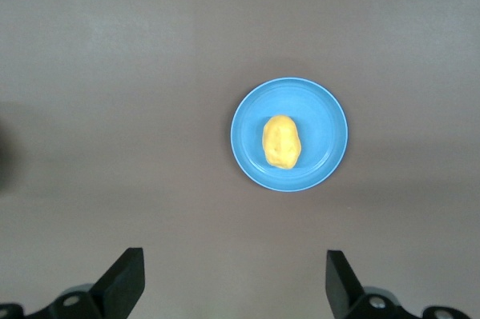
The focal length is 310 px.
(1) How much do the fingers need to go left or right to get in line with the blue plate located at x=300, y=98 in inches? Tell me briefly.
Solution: Just about 3.3 in to the right.
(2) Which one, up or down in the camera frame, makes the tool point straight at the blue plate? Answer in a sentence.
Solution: Move up in the image.
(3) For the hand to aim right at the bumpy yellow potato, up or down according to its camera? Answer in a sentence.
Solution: Move the hand up.
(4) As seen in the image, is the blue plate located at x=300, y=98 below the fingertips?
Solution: Nope.
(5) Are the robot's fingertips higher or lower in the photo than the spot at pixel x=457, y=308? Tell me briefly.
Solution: In the photo, the robot's fingertips appear higher than the spot at pixel x=457, y=308.
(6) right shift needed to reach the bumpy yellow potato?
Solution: Yep
